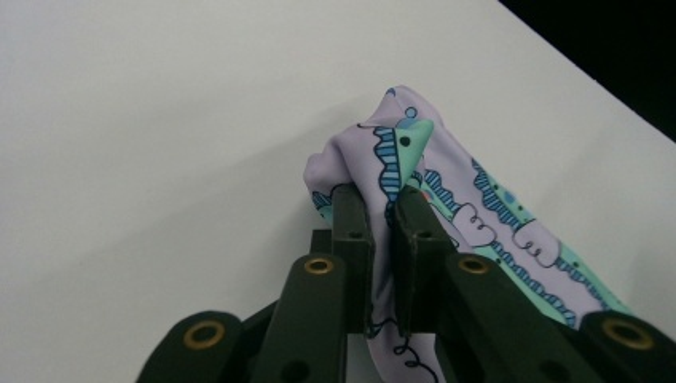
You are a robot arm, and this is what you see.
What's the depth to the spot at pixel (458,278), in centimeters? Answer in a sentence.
The spot at pixel (458,278) sits 6.7 cm from the camera.
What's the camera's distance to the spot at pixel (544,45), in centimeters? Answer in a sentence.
The spot at pixel (544,45) appears at a camera distance of 37.6 cm.
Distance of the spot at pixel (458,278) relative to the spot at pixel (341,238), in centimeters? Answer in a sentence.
The Euclidean distance from the spot at pixel (341,238) to the spot at pixel (458,278) measures 2.7 cm.
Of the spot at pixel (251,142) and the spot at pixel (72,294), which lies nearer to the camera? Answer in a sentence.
Between the spot at pixel (251,142) and the spot at pixel (72,294), the one more in the foreground is the spot at pixel (72,294).
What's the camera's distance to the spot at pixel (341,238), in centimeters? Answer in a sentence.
The distance from the camera to the spot at pixel (341,238) is 8.0 cm.
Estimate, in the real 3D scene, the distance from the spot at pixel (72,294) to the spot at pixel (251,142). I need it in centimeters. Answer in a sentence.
As the crow flies, the spot at pixel (72,294) to the spot at pixel (251,142) is 10.1 cm.
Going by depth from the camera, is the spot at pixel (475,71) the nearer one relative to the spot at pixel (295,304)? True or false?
false
